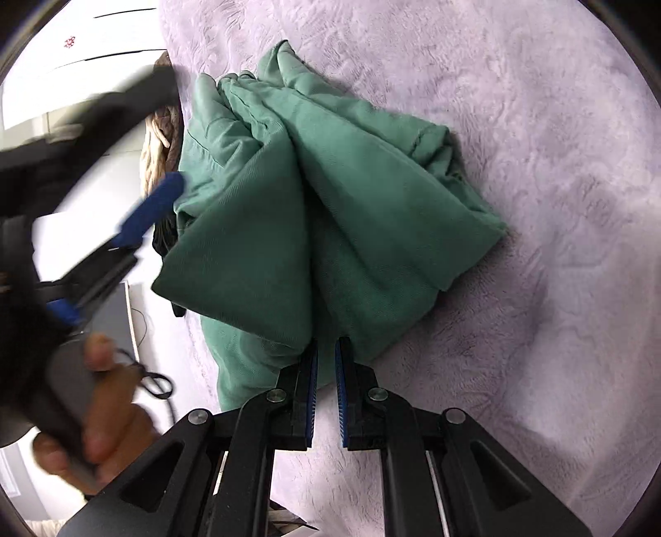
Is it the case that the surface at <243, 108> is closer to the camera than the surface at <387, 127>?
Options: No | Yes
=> No
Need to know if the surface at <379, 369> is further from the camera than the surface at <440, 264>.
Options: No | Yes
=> Yes
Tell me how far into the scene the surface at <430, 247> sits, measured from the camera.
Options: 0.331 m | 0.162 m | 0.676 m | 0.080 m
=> 0.080 m
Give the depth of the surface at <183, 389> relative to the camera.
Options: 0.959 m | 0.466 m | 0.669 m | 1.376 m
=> 1.376 m
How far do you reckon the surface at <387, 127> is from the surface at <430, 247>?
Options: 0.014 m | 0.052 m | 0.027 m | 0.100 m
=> 0.052 m
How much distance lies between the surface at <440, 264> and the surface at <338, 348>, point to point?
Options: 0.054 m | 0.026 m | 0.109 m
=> 0.054 m
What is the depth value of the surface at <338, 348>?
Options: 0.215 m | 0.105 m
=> 0.105 m
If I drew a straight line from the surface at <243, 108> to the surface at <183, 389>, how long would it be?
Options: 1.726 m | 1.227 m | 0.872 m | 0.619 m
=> 1.726 m
